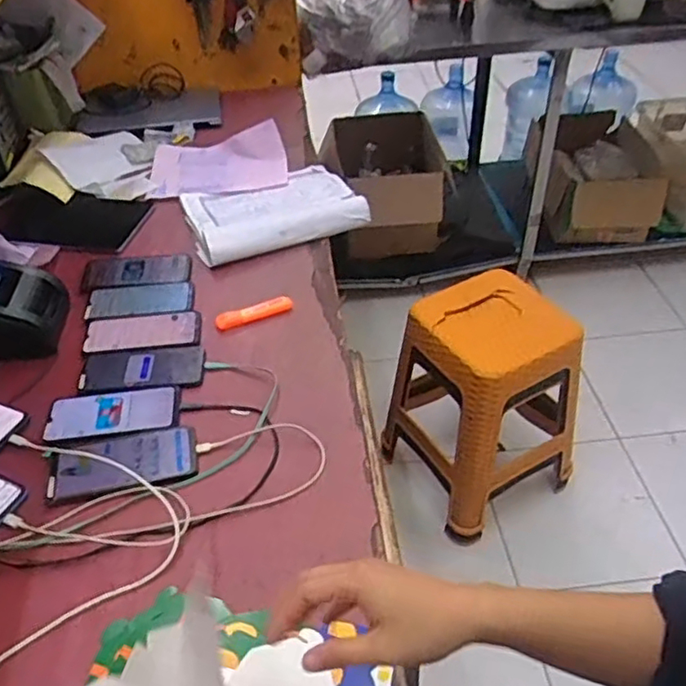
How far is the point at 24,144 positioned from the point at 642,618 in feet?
4.640

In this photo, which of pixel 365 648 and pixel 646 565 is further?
pixel 646 565

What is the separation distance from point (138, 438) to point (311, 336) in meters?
0.290

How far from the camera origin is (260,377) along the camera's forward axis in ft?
2.961

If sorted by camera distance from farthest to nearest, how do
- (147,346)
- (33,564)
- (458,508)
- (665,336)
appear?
(665,336), (458,508), (147,346), (33,564)

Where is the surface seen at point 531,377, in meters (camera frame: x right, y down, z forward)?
(0.393, 0.072, 1.366)

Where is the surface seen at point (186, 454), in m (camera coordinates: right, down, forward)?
(-0.189, 0.135, 0.793)

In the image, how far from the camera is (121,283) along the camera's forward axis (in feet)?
3.500

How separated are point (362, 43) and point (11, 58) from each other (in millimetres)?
854

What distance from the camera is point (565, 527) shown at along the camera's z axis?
5.892ft

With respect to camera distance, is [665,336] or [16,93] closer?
[16,93]

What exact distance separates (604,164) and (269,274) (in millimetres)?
2074

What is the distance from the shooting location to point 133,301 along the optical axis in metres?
1.024

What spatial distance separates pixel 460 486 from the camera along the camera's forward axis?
5.006 ft

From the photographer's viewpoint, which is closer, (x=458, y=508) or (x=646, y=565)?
(x=458, y=508)

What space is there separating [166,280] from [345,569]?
75.7cm

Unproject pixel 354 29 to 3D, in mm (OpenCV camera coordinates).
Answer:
(29, -819, 1714)

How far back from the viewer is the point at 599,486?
183.0 cm

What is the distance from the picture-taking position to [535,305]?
5.170 feet

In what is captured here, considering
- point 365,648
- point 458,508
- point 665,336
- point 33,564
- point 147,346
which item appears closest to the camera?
point 365,648

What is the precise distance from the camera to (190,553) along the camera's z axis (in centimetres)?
70.0

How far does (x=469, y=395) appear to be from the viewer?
4.498 ft

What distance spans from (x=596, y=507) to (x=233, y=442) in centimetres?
134.7
